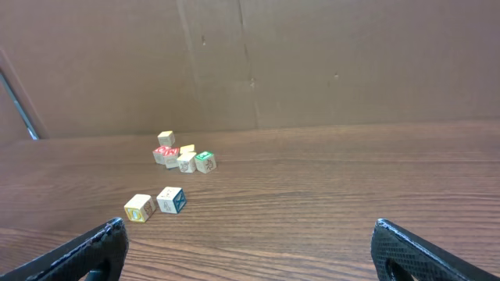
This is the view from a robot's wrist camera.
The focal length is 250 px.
Input: What distance separates the block at column 139, row 207 from the camera?
A) 78.2 cm
B) 38.6 cm
Output: B)
Input: How far forward of the tool tip is the cube at column 205, row 158, along the tool axis?
A) 65.8 cm
B) 19.4 cm
C) 35.8 cm
D) 120.9 cm
Output: C)
Input: What is the lateral distance, with direction, from the gripper tips to the cube at column 205, row 158?
A) right by 8.3 cm
B) left by 8.3 cm
Output: B)
Input: am i left of the block at column 139, row 207
A) No
B) Yes
Output: A)
